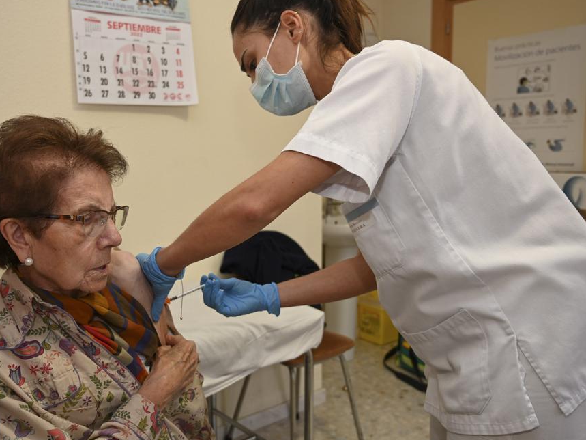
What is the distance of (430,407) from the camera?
1.10 metres

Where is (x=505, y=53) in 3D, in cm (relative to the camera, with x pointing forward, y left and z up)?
(332, -130, 102)

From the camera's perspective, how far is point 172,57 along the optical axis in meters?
2.07

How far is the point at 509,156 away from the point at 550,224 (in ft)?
0.49

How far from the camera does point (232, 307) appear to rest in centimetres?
129

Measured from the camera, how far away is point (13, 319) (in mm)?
1054

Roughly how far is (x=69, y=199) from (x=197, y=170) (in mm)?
1202

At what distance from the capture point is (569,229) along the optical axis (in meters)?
1.03

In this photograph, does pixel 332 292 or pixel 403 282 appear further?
pixel 332 292

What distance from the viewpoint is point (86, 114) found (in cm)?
189

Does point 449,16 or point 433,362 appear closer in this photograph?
point 433,362

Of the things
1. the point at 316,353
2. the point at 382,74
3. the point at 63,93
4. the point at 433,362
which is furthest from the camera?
the point at 316,353

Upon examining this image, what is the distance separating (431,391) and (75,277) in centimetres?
79

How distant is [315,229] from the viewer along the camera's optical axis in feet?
8.75

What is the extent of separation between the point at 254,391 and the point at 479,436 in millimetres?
1689

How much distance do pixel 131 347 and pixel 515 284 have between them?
84 centimetres

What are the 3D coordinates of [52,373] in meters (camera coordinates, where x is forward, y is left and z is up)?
(1.03, 0.49, -0.31)

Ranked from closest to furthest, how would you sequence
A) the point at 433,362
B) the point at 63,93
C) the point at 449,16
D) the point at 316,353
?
the point at 433,362, the point at 63,93, the point at 316,353, the point at 449,16

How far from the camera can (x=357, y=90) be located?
91cm

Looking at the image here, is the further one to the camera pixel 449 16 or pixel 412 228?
pixel 449 16

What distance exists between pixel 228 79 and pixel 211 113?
18 cm

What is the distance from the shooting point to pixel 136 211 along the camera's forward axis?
2.07m

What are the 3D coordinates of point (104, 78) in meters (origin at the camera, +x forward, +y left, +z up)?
(1.90, 0.70, 0.53)
